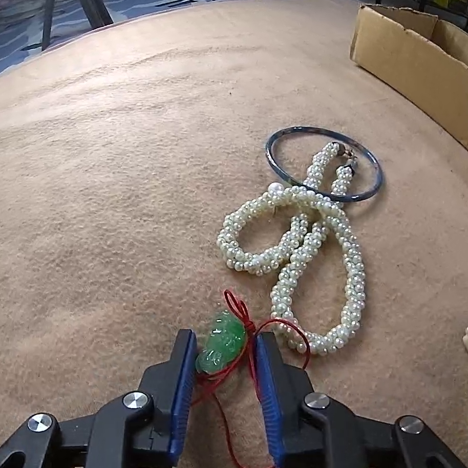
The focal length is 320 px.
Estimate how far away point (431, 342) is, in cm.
11.7
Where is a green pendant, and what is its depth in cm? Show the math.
Location: (226, 338)
Opposite edges: (210, 373), (235, 317)
Apparent size = √((235 − 210)² + (373 − 317)²) = 61 px
Physical size ≈ 2.4 cm
Distance from the camera = focal length × physical size ÷ apparent size = 320 × 2.4 ÷ 61 = 12.6 cm
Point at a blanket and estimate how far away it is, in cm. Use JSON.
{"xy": [30, 250], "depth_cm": 14.6}
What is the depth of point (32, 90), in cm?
24.3
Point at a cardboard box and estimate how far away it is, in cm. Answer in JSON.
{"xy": [453, 63], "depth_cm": 14.9}
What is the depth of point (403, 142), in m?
0.186
